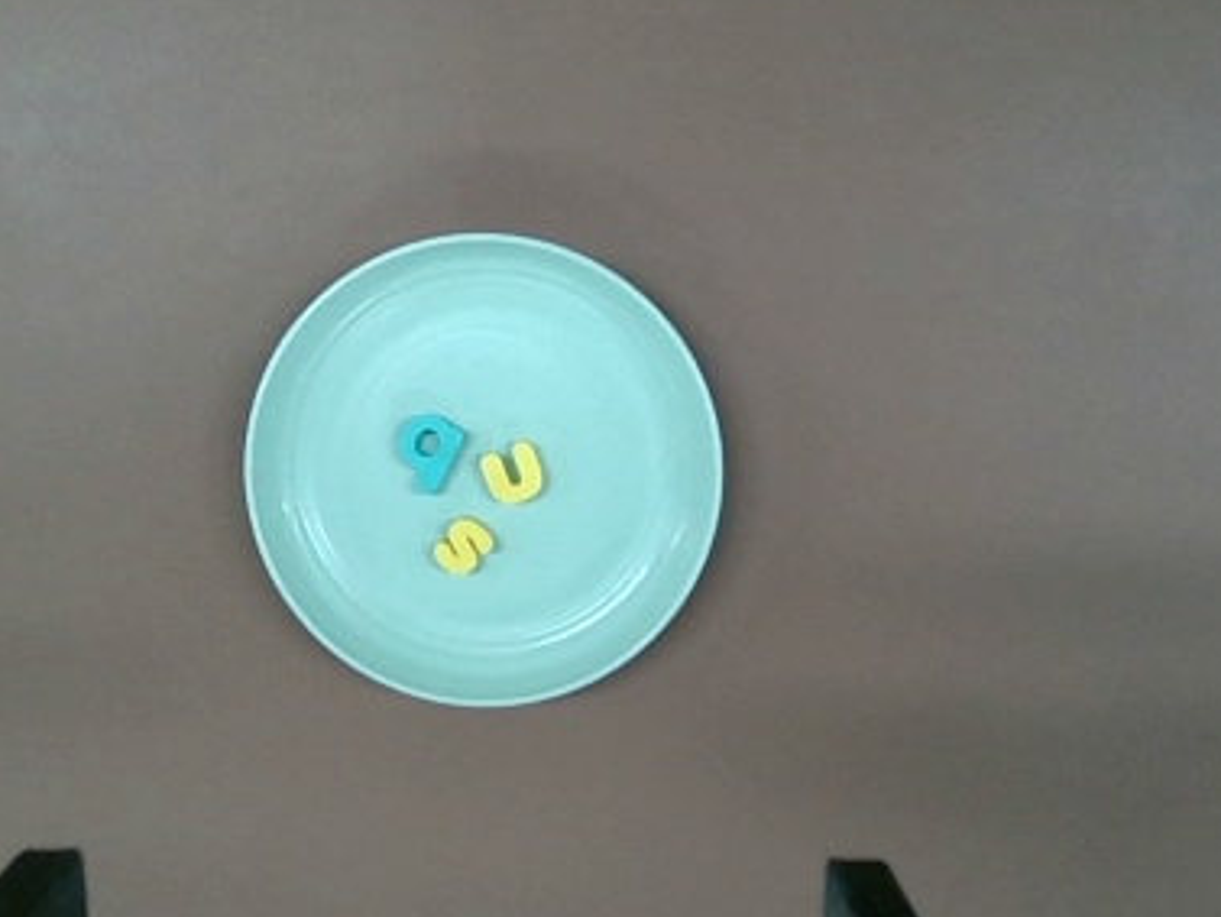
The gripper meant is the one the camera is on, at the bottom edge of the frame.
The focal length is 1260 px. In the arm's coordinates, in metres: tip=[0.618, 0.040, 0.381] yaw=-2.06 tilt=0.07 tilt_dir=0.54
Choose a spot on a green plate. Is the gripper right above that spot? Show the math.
Green plate: pixel (351, 571)
Where the gripper would land: (570, 499)
Gap right in the picture ≈ -0.096 m
Gap up in the picture ≈ -0.031 m
Picture right, in the arm's axes = (cos(yaw), sin(yaw)) = (cos(-2.06), sin(-2.06)) = (-0.470, -0.883)
Picture up, in the arm's axes = (-sin(yaw), cos(yaw)) = (0.883, -0.470)
Move = gap right * picture right + gap up * picture up = -0.096 * (-0.470, -0.883) + (-0.031) * (0.883, -0.470) = (0.018, 0.099) m
Goal = tip + move = (0.618, 0.040) + (0.018, 0.099) = (0.636, 0.139) m
Distance to move = sqrt(0.018^2 + 0.099^2) = 0.101 m
Lined up (within 0.02 m)? 0.101 >= 0.02, so no
